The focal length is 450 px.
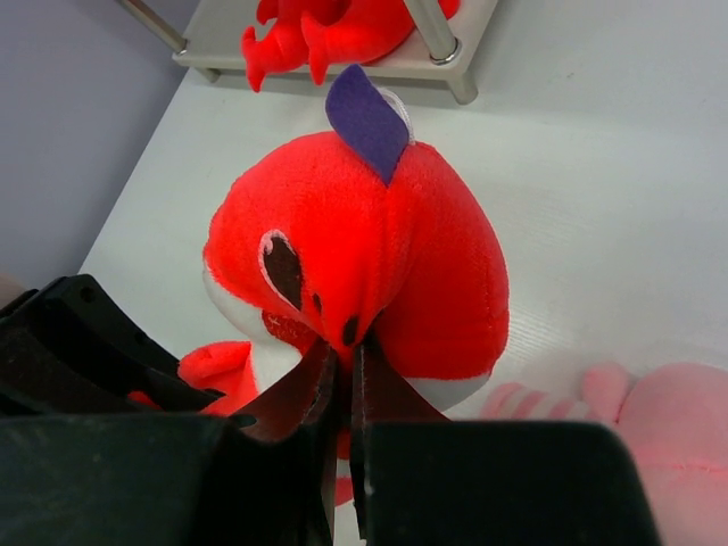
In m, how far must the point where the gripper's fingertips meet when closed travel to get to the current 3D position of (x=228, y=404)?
0.076

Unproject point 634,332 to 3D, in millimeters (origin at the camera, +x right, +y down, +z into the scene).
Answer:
(194, 41, 322)

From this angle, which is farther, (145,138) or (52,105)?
(145,138)

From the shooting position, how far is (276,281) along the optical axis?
13.0 cm

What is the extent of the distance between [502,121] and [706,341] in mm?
254

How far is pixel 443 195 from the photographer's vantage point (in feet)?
0.420

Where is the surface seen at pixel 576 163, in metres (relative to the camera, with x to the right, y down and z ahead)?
(0.180, -0.097, 0.382)

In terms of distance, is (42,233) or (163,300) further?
(42,233)

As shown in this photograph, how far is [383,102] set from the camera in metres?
0.130

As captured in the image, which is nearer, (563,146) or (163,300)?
(563,146)

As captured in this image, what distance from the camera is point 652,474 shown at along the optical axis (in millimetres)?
229

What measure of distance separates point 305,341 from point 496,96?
387 millimetres

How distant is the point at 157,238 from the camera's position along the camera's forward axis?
0.666 m

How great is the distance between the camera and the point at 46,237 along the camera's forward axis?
0.737 meters

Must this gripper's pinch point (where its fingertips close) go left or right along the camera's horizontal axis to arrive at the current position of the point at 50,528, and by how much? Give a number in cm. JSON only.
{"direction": "left", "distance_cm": 1.6}

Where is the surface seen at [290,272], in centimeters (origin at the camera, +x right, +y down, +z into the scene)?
(-2.1, -0.1, 12.6)

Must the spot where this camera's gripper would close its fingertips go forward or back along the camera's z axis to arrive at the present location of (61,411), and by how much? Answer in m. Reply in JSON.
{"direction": "forward", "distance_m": 0.026}

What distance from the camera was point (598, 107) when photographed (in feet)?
1.270

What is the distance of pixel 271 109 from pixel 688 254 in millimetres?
519

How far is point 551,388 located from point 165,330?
0.478m

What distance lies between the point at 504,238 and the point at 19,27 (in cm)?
72.2

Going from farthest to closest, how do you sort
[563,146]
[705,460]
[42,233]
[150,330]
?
[42,233] > [150,330] > [563,146] > [705,460]

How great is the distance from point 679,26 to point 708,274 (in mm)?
218

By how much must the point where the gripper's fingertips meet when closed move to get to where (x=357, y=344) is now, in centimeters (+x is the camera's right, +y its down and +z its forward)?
(0.3, -0.1, -3.0)

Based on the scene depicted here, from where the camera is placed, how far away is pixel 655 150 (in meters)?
0.353

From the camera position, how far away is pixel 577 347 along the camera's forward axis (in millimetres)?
338

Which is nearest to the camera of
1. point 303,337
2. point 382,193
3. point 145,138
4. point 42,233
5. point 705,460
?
point 382,193
